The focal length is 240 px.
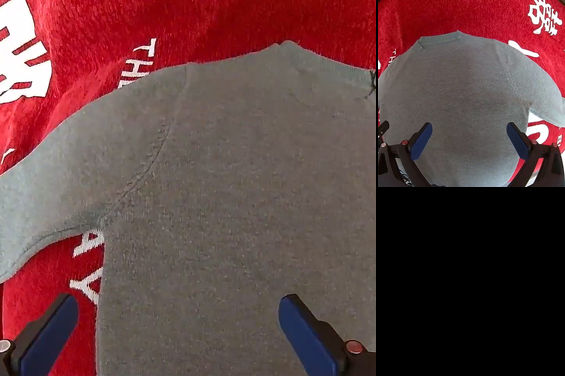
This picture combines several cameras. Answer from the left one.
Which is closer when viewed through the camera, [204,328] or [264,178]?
[204,328]

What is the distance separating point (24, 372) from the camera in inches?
1.86

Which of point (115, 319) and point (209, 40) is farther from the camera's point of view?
point (209, 40)

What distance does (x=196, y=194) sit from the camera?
0.596 ft

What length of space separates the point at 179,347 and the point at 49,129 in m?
0.297

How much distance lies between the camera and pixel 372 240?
14.7 cm

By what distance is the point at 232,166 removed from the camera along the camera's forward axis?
0.618 feet

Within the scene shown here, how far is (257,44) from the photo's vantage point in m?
0.240

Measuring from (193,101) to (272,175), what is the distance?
3.93 inches

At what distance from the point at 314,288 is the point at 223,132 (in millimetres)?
144

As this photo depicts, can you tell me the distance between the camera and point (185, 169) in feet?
0.622

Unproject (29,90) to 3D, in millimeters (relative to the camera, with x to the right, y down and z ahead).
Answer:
(-256, -174, 310)

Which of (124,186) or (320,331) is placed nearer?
(320,331)

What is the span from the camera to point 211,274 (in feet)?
0.520

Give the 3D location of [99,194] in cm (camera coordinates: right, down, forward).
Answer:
(-7.3, 0.4, 18.6)

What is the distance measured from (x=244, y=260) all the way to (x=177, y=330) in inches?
2.71

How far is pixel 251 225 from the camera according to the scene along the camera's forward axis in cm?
16.9

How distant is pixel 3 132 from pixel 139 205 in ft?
0.919

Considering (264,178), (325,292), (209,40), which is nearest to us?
(325,292)

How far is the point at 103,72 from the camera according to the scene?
0.276 meters

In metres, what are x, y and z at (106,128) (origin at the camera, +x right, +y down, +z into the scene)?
(-0.076, -0.058, 0.212)

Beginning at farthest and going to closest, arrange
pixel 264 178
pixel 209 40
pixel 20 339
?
1. pixel 209 40
2. pixel 264 178
3. pixel 20 339

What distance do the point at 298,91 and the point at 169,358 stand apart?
26.5cm
